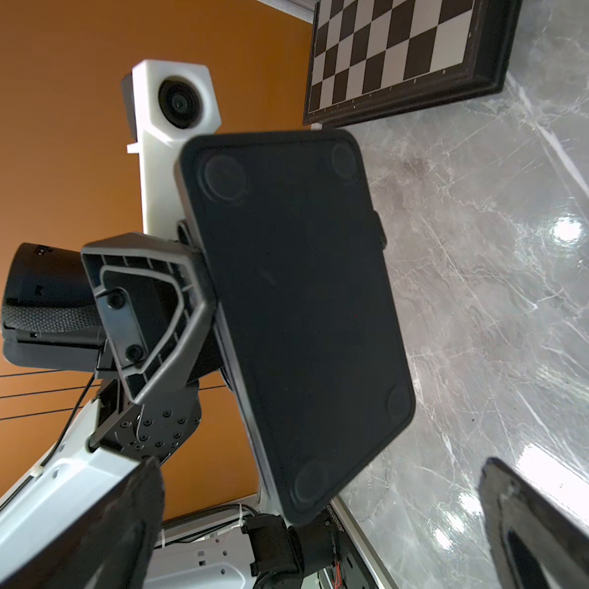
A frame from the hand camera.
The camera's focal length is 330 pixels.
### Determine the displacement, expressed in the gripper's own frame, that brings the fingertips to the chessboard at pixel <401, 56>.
7.7cm right; 13.3cm up; 33.0cm forward

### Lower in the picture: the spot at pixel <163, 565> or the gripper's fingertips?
The spot at pixel <163, 565>

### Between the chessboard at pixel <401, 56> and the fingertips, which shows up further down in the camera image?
The fingertips

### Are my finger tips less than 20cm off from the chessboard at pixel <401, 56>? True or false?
False

